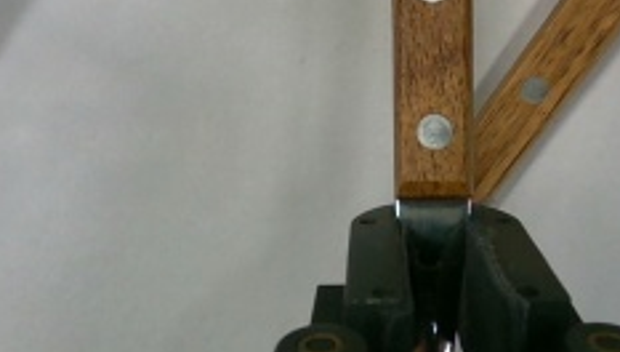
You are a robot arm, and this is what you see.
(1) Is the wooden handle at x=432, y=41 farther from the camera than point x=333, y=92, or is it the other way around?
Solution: For the wooden handle at x=432, y=41 versus point x=333, y=92, the deeper object is point x=333, y=92.
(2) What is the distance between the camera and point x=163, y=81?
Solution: The distance from the camera to point x=163, y=81 is 14.9cm.
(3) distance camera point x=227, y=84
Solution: The distance from the camera to point x=227, y=84 is 14.6cm.
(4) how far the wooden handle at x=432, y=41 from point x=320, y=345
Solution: The real-world distance between the wooden handle at x=432, y=41 and point x=320, y=345 is approximately 4.8cm.
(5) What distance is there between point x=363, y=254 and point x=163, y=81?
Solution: From point x=363, y=254 to point x=163, y=81 it is 8.4cm.
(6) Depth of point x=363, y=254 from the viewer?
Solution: The camera's distance to point x=363, y=254 comes out to 8.6cm.
